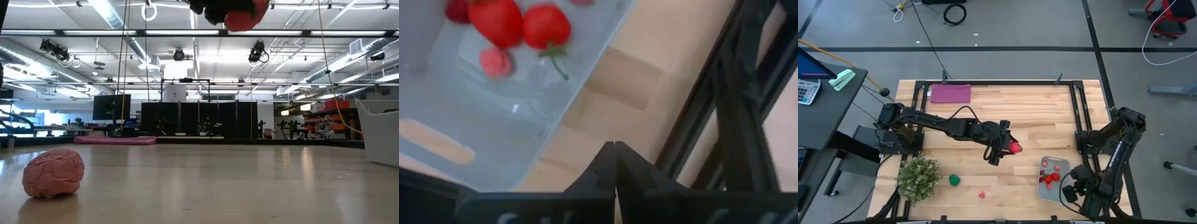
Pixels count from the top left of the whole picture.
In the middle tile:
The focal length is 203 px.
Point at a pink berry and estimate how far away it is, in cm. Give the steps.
Pixel: (496, 62)
Endpoints: (494, 48), (498, 77)
Span in the image = sqrt((498 - 494)^2 + (77 - 48)^2) = 29 px
Physical span ≈ 2.6 cm
Distance = focal length * physical span / span in the image = 203 * 2.6 / 29 = 18.2 cm
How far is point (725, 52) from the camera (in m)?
0.202
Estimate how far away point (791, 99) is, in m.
0.229
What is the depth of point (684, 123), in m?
0.223
